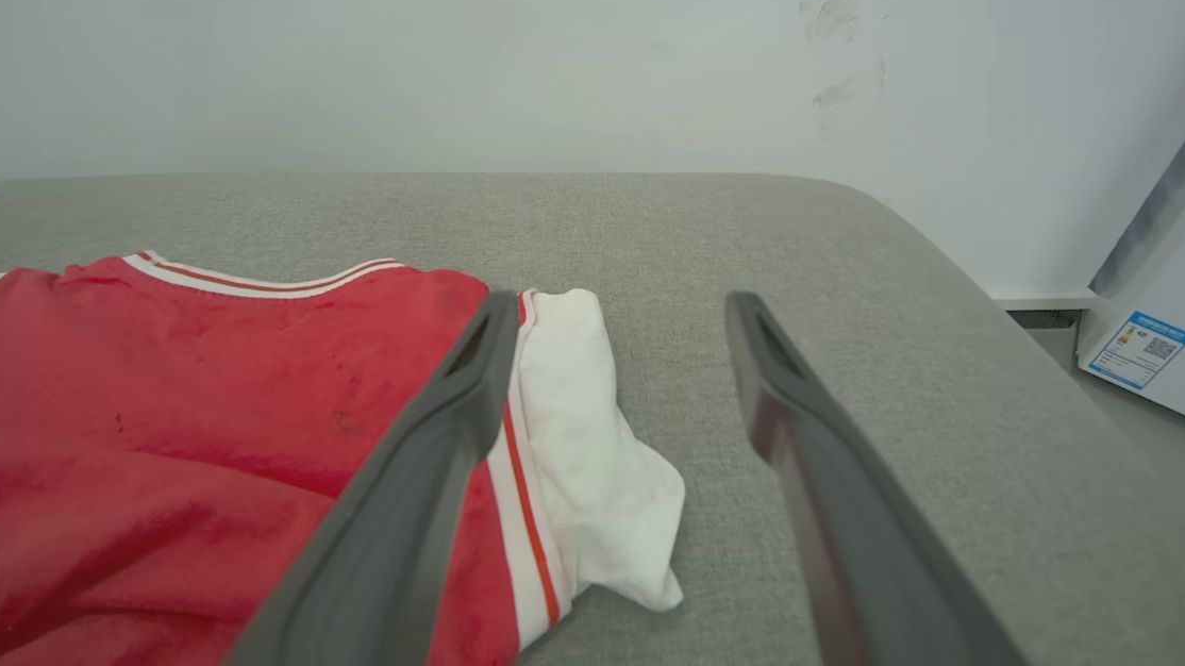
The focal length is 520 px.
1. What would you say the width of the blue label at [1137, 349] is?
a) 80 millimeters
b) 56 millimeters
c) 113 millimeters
c
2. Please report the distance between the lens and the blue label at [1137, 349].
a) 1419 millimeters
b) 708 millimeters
b
